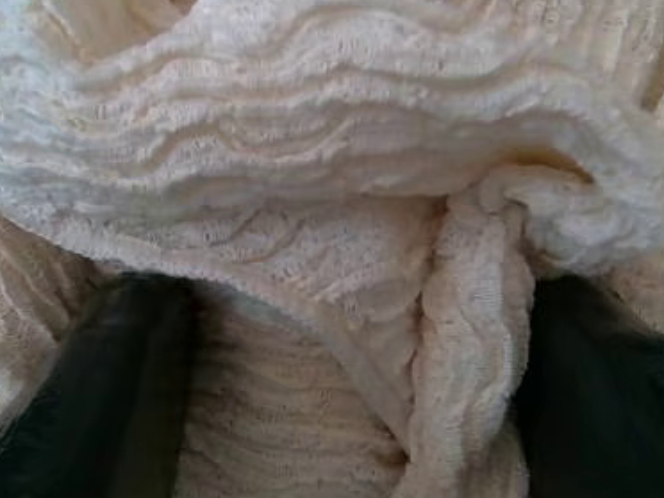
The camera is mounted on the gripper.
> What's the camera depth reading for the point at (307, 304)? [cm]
It's roughly 7.6 cm from the lens.
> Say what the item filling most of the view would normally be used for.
It looks like a garment or a similar cloth item, which would normally be worn or used as a covering.
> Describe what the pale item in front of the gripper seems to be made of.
Soft, textured knit fabric
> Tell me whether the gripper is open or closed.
The gripper is open, with its two dark fingers spread apart.
